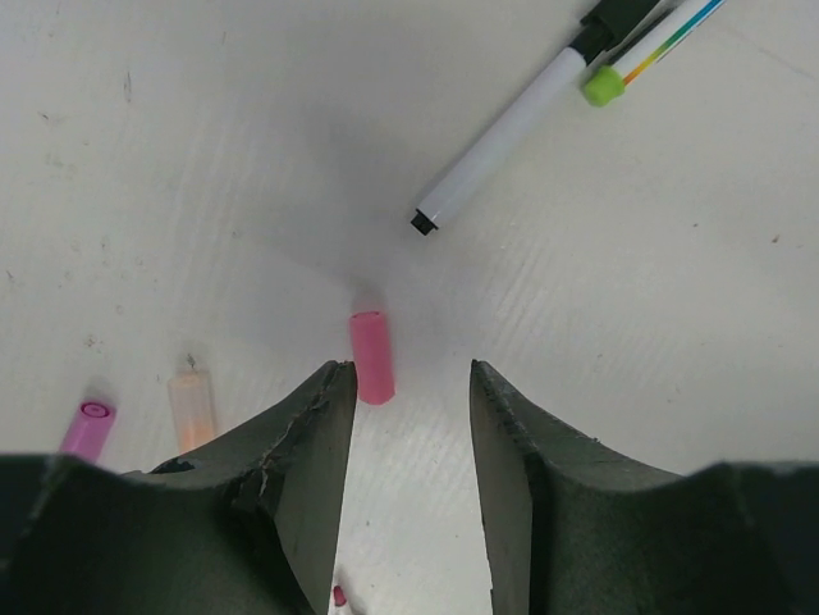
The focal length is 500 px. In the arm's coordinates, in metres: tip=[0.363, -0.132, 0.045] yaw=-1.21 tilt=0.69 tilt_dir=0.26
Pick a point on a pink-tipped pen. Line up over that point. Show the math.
Pink-tipped pen: at (367, 326)
Going straight down, the gripper lands at: (404, 349)
Gap right in the image ~ -0.013 m
Gap up in the image ~ 0.009 m
Image right, in the arm's axes = (cos(yaw), sin(yaw)) = (cos(-1.21), sin(-1.21)) = (0.353, -0.936)
Image up, in the arm's axes = (-sin(yaw), cos(yaw)) = (0.936, 0.353)
Move = gap right * image right + gap up * image up = -0.013 * (0.353, -0.936) + 0.009 * (0.936, 0.353) = (0.004, 0.015) m
Goal = tip + move = (0.363, -0.132) + (0.004, 0.015) = (0.367, -0.117) m
Distance to move = sqrt(0.004**2 + 0.015**2) = 0.016 m
Already lined up (within 0.02 m)? 0.016 < 0.02, so yes
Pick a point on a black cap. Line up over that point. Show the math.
Black cap: at (612, 19)
Going straight down, the gripper lands at: (404, 349)
Gap right in the image ~ 0.060 m
Gap up in the image ~ 0.102 m
Image right, in the arm's axes = (cos(yaw), sin(yaw)) = (cos(-1.21), sin(-1.21)) = (0.353, -0.936)
Image up, in the arm's axes = (-sin(yaw), cos(yaw)) = (0.936, 0.353)
Move = gap right * image right + gap up * image up = 0.060 * (0.353, -0.936) + 0.102 * (0.936, 0.353) = (0.117, -0.020) m
Goal = tip + move = (0.363, -0.132) + (0.117, -0.020) = (0.480, -0.152) m
Distance to move = sqrt(0.117**2 + (-0.020)**2) = 0.119 m
Already lined up (within 0.02 m)? 0.119 >= 0.02, so no
